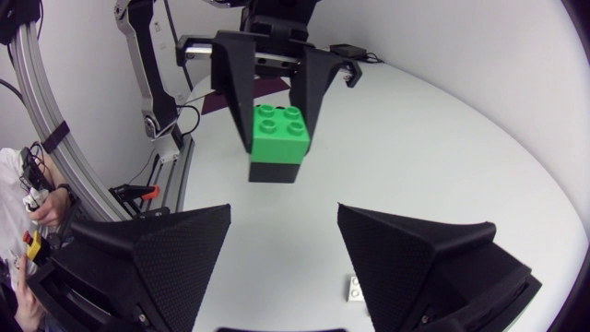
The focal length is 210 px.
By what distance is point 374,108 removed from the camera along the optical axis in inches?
21.65

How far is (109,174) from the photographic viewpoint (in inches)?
42.98

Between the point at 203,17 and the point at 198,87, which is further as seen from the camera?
the point at 203,17

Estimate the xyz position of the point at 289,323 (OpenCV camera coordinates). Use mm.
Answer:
(2, 200, 191)

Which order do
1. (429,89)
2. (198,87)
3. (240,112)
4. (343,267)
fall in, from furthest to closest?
(198,87)
(429,89)
(343,267)
(240,112)

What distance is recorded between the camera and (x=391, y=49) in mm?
815

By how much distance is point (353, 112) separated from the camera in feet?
1.805

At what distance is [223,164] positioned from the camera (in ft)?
1.512

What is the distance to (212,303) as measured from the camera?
0.218 m

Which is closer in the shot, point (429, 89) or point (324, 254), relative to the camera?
point (324, 254)

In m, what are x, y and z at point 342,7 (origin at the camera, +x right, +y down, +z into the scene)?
(0.342, -0.913, 1.035)

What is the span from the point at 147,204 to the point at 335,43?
1.475m

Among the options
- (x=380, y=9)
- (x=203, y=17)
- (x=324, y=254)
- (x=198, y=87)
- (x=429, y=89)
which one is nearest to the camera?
(x=324, y=254)

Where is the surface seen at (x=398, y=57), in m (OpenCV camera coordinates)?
(0.510, -0.447, 0.790)

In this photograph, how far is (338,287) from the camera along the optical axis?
0.219m

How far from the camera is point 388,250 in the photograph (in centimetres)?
6.4

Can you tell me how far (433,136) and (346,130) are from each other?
0.727 ft

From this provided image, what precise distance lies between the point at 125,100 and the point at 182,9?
143.6 cm

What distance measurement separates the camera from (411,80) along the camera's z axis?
27.20 inches

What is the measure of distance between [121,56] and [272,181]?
208.9 centimetres

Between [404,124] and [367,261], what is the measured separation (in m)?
0.486

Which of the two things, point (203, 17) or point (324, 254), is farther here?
point (203, 17)

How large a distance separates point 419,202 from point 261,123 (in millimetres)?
306
